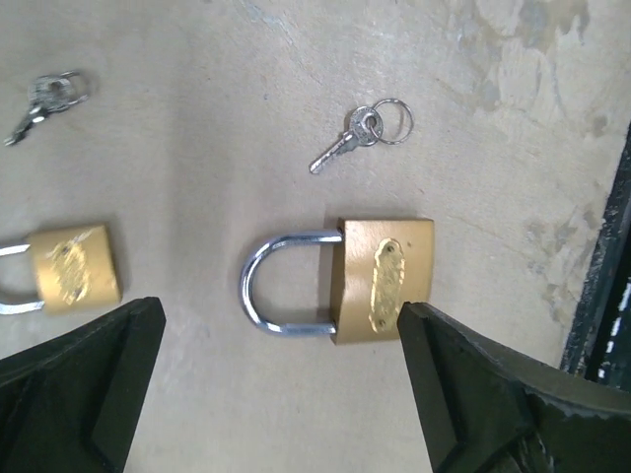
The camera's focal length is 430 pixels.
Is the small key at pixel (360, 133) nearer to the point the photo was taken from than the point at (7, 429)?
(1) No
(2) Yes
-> 1
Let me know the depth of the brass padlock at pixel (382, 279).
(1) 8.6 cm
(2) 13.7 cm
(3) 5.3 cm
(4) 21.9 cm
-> 4
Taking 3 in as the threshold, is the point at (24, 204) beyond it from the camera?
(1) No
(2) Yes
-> 2
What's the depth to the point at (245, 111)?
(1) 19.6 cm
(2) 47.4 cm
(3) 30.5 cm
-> 1
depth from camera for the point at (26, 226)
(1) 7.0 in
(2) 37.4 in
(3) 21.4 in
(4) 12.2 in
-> 1
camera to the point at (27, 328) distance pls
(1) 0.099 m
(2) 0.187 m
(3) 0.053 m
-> 2
